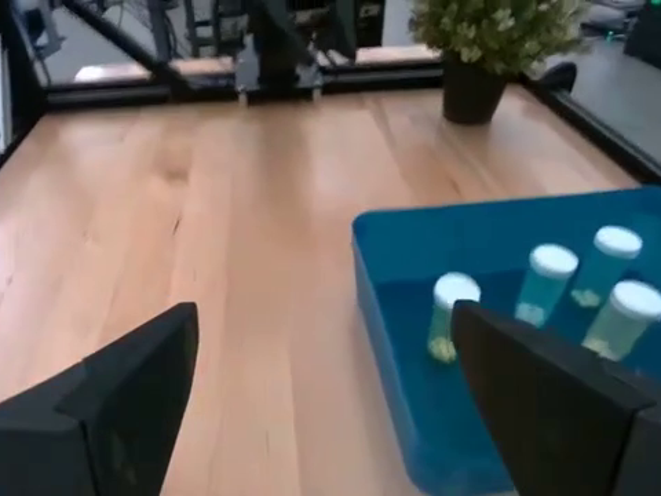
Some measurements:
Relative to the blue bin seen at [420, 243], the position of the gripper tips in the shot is lower.
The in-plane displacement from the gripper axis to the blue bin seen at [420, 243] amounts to 89 millimetres to the right and 63 millimetres down.
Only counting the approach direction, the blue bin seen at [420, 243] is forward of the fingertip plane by 234 millimetres.
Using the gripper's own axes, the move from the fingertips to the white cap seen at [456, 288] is 88 millimetres to the right, 62 millimetres down and 150 millimetres forward.
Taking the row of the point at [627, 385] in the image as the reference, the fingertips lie above it.
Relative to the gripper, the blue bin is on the right.
